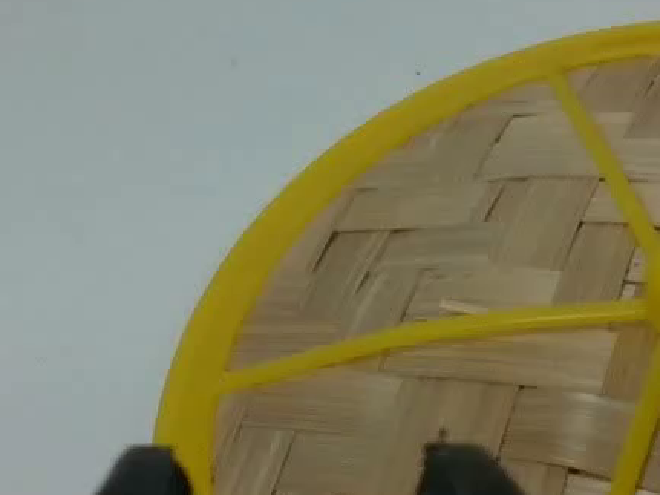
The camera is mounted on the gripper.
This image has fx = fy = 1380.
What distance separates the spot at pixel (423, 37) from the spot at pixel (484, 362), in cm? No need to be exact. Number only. 14
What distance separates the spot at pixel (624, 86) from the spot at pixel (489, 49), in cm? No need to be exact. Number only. 6
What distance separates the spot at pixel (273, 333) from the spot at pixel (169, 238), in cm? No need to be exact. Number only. 6
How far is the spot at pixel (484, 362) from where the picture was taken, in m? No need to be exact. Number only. 0.28
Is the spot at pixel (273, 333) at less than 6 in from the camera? No
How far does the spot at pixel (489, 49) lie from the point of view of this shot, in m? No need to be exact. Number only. 0.38
